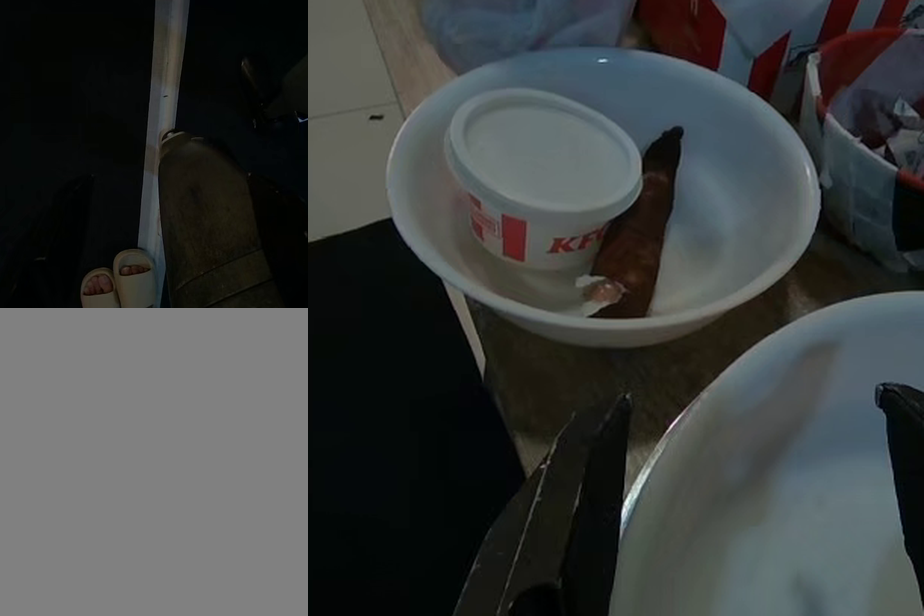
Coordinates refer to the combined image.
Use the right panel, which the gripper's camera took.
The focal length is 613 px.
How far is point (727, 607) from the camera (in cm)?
14.9
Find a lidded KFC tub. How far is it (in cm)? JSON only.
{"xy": [541, 167], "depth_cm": 20.3}
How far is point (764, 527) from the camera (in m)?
0.16
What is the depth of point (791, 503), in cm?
16.7
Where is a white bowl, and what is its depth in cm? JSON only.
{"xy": [725, 197], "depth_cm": 25.2}
